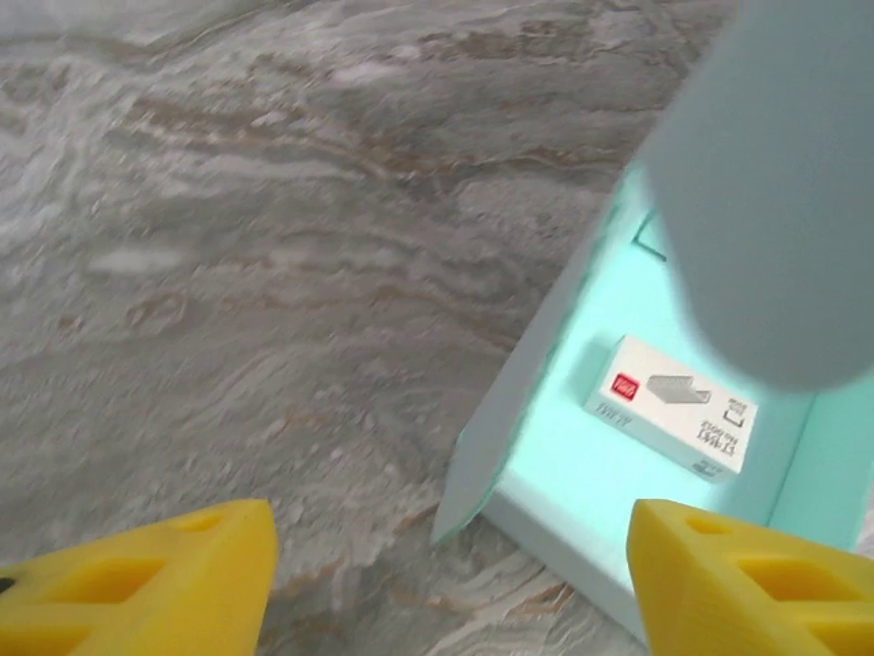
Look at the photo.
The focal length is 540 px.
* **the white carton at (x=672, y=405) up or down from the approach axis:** Down
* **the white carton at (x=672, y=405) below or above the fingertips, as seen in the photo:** Above
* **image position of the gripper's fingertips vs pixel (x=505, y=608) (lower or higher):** Higher
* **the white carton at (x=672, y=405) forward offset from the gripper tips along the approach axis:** 9 cm
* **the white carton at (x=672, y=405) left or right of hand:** Right
